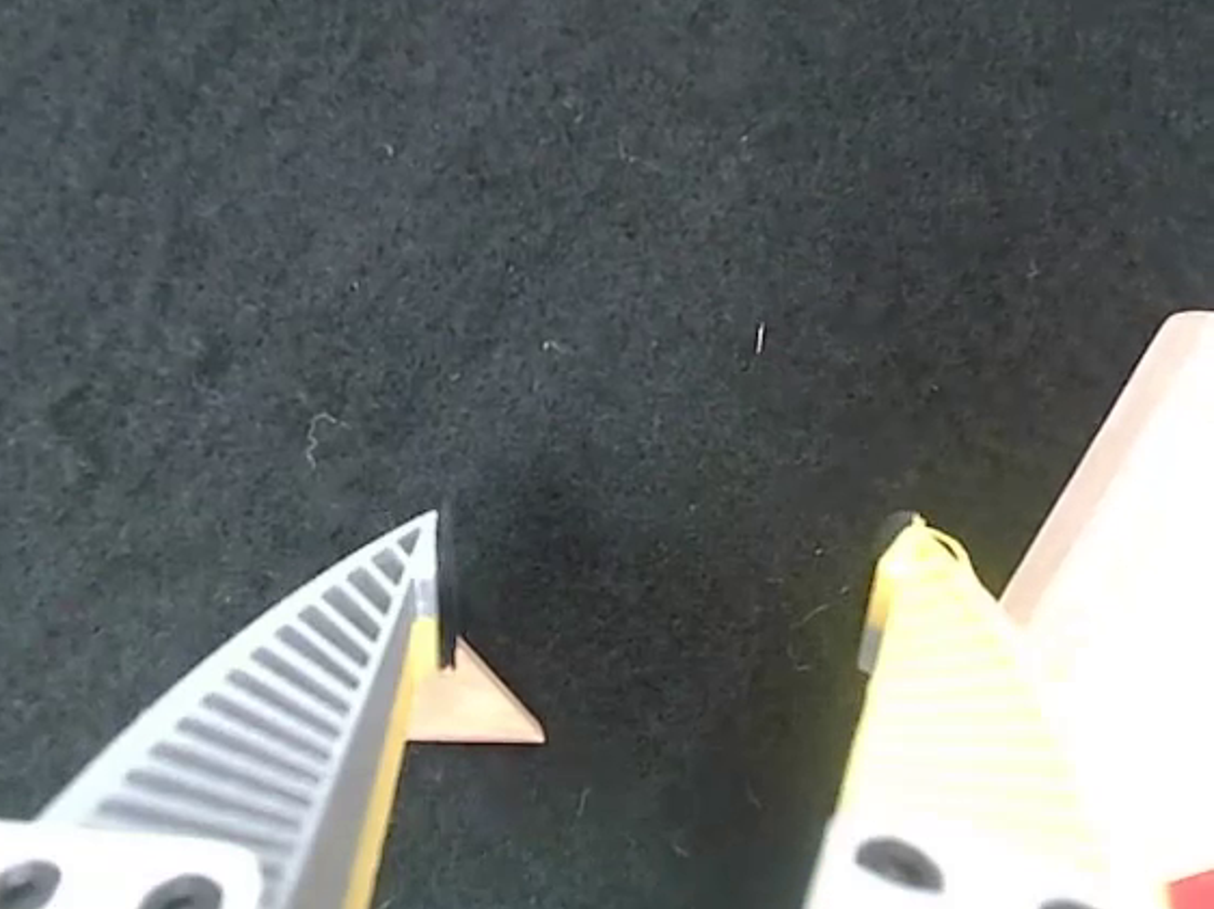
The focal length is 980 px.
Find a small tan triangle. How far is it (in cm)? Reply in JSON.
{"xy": [471, 709], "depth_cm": 14.5}
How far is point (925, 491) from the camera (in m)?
0.152
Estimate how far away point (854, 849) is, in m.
0.076
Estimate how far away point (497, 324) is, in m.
0.144
